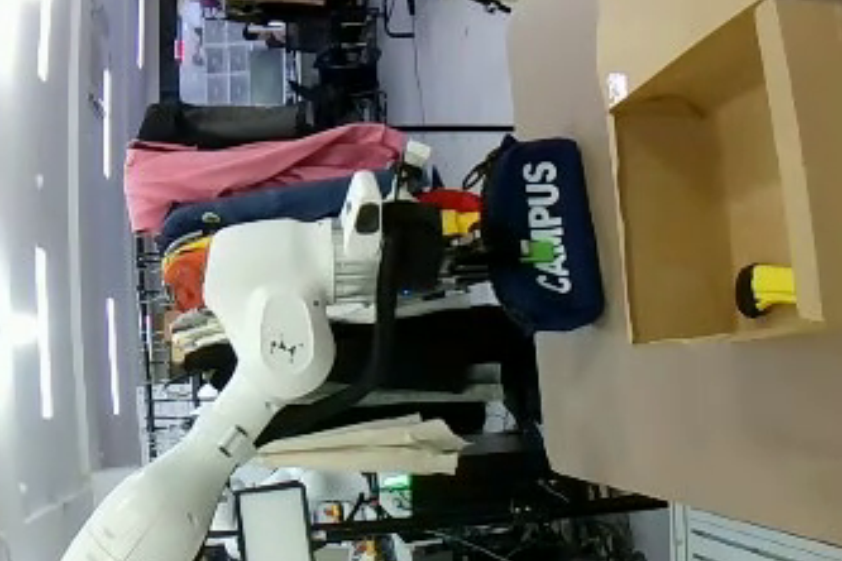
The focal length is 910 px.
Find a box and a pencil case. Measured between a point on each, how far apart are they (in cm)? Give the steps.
Box: at (835, 157), depth: about 43.3 cm
Pencil case: at (532, 233), depth: about 91.1 cm
Gap across the image: about 11.7 cm
Depth gap = 91.1 - 43.3 = 47.8 cm
Distance = sqrt(gap across the image^2 + depth gap^2) = sqrt(11.7^2 + 47.8^2) = 49.2 cm
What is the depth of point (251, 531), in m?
1.502
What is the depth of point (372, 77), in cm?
669.4
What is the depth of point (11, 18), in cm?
437.1
